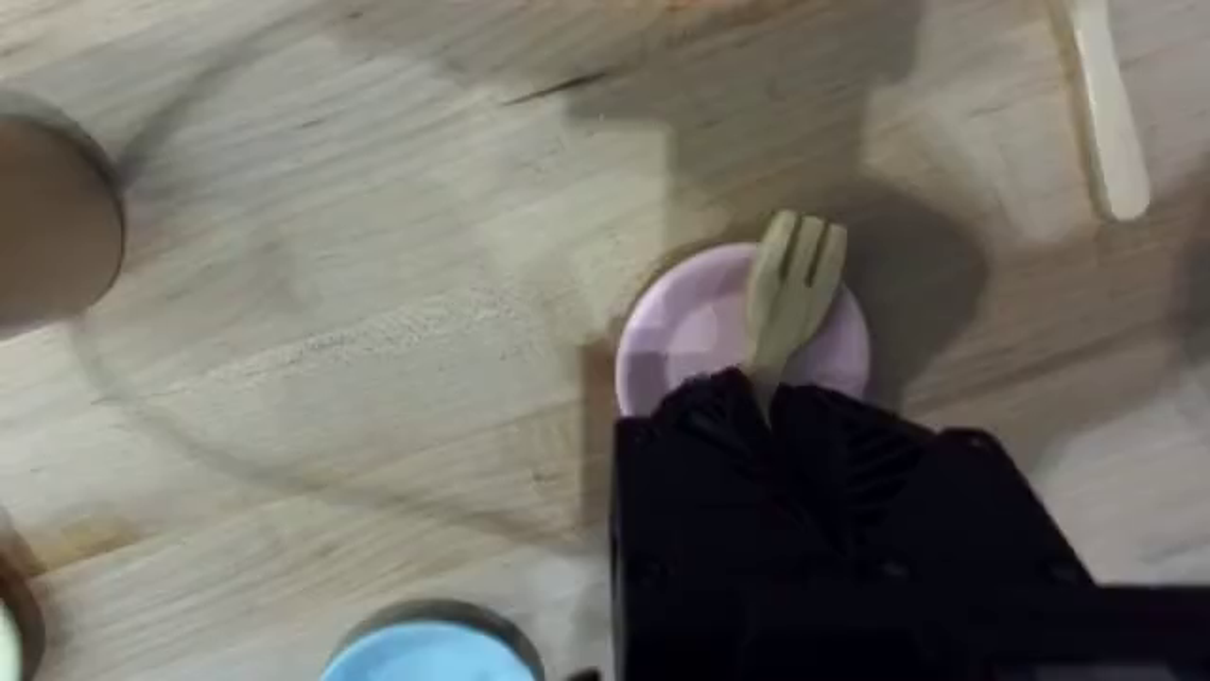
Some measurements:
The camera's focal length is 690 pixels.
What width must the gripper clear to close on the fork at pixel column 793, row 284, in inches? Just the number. 0.9
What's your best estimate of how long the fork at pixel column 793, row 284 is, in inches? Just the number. 2.0
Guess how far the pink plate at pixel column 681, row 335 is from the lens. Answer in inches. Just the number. 8.4
